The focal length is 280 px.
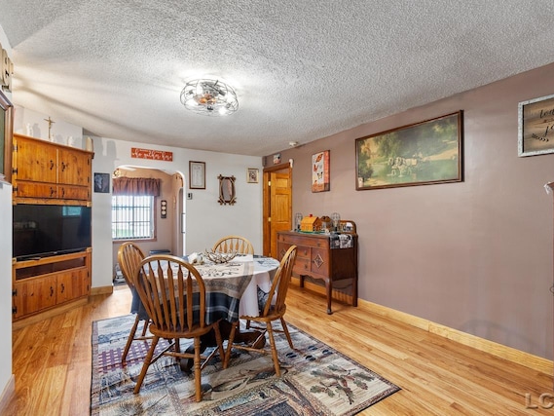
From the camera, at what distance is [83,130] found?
3943 millimetres

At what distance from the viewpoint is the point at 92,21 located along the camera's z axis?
5.57 feet

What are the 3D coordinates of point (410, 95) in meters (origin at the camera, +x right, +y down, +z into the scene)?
(1.31, -1.10, 2.69)

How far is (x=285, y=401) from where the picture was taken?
178 cm

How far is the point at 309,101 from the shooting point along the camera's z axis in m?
2.88

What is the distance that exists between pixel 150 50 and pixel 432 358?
3.25 m

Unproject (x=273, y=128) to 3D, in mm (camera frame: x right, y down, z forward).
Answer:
(-49, -1093, 3813)

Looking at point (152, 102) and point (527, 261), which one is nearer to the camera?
point (527, 261)

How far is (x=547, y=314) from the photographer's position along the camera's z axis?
6.83 ft

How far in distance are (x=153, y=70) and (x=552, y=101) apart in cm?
309

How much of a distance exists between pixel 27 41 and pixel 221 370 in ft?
8.75

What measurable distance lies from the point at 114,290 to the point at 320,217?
3450mm

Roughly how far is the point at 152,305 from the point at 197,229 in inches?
130

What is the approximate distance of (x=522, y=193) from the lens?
7.26 feet

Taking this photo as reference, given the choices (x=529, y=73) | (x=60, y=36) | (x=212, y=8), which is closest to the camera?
(x=212, y=8)

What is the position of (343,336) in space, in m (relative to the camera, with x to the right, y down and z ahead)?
(0.65, 1.26, 2.72)

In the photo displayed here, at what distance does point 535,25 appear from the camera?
5.37 feet

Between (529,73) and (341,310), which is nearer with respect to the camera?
(529,73)

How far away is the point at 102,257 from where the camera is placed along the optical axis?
4214mm

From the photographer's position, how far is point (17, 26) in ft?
5.74

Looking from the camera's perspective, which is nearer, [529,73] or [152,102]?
[529,73]

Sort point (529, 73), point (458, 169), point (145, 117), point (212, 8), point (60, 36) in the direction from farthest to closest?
point (145, 117) > point (458, 169) > point (529, 73) > point (60, 36) > point (212, 8)

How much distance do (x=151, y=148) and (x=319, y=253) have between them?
3.28 metres
